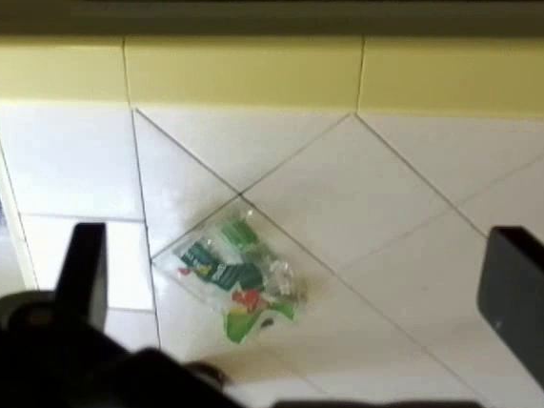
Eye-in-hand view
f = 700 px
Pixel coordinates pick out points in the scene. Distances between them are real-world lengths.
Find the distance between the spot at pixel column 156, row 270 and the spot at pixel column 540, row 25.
13.3 inches
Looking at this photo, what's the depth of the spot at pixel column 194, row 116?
19.3 inches
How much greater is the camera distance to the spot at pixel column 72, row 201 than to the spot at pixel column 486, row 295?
15.0 inches
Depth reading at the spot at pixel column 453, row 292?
23.0 inches
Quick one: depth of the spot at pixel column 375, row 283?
23.0 inches
